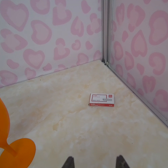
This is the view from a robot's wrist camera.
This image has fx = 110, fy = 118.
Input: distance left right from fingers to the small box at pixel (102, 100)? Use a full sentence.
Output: The left-right offset of the small box at pixel (102, 100) with respect to the end effector is 0.026 m to the right.
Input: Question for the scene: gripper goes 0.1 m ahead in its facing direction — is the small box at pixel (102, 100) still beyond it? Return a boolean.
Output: true
